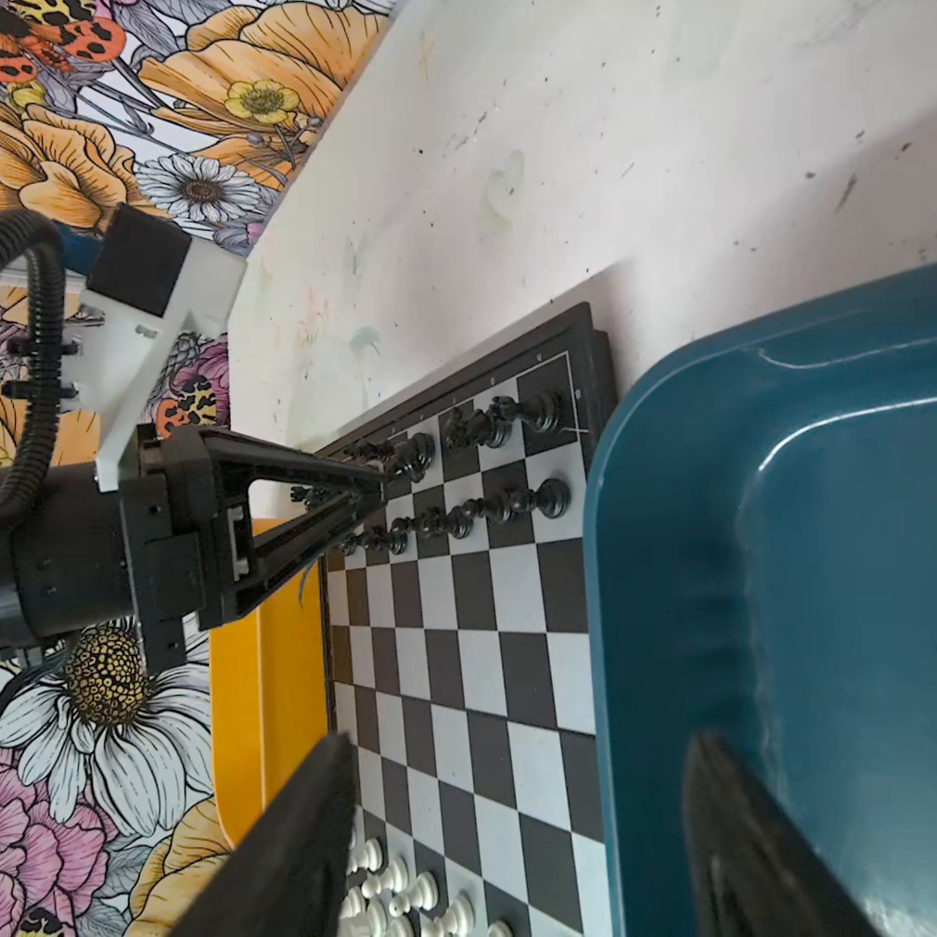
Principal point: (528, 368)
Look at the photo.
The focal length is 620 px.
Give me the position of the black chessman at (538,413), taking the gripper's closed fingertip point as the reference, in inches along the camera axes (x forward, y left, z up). 6.6, -0.4, 2.0
